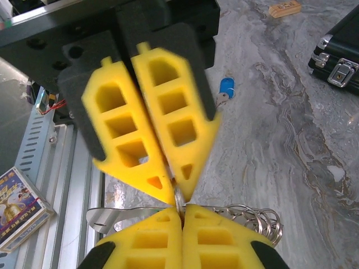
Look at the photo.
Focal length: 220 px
What is the depth gap between the gripper fingertips and the black case at (336, 50), along the approach direction only, in cm? Answer in JSON. Answer: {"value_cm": 25.7}
Is the blue key at (226, 87) less than 20 centimeters from where the fingers end? Answer in JSON. Answer: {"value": false}
Do we move right or left to line up with the black case at (336, 50)? Answer in JSON. Answer: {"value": "right"}
Do the fingers need to come up or go down in the wrist cam's view to aim at the black case at (336, 50)? Answer in JSON. Answer: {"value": "up"}
